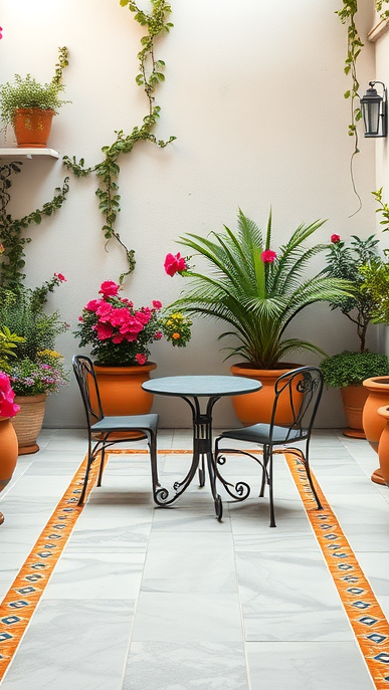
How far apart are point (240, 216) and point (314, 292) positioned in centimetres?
90

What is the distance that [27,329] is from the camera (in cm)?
682

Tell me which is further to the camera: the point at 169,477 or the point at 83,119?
the point at 83,119

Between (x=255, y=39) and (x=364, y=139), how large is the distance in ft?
3.97

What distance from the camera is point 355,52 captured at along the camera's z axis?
753cm

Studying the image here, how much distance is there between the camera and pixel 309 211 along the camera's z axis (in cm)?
769

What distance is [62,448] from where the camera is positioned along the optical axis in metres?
6.91

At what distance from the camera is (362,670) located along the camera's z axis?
10.3 feet

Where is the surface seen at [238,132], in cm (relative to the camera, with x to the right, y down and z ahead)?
(36, -176, 765)

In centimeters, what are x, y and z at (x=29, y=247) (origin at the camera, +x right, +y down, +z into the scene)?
(-136, -80, 767)

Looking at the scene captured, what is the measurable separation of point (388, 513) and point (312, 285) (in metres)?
2.55

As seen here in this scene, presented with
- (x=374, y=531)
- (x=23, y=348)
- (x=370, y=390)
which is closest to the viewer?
(x=374, y=531)

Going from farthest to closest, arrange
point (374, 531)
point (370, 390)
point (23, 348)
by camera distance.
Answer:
point (23, 348) > point (370, 390) > point (374, 531)

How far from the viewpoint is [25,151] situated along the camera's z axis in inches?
282

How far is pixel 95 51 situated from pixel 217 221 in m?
1.72

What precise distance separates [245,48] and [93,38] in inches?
49.2

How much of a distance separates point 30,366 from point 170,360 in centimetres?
143

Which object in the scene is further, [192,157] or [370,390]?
[192,157]

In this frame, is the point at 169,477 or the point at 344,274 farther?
the point at 344,274

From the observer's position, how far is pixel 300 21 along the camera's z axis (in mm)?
7557

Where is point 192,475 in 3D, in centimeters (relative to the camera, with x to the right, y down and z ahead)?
(-1, 73, 528)

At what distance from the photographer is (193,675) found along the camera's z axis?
310 cm

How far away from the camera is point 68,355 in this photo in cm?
770
